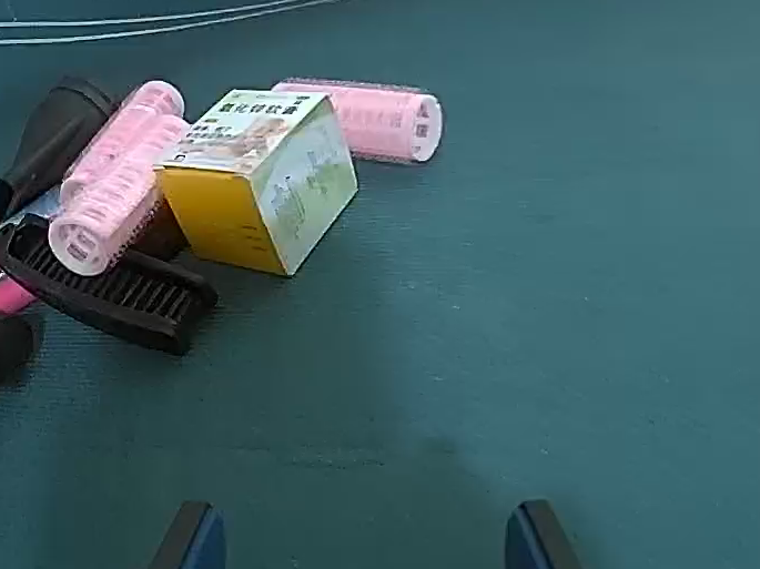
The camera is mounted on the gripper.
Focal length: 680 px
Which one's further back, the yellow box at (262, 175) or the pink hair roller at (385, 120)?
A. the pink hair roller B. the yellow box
A
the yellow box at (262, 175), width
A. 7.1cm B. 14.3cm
A
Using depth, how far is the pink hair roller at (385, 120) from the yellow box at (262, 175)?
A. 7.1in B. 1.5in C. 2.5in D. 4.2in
C
